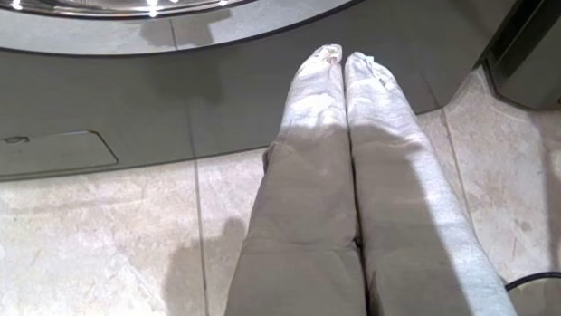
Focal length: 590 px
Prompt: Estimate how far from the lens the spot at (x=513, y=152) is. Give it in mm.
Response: It's 781 millimeters away.

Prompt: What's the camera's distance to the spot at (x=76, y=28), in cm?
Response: It's roughly 42 centimeters from the lens.

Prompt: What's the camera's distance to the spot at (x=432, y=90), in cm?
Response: Maybe 71 centimeters.

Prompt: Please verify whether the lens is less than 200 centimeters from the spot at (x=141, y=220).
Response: yep

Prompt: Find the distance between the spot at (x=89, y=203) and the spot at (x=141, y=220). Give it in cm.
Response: Approximately 7 centimeters.

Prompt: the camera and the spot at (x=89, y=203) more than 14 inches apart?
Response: yep

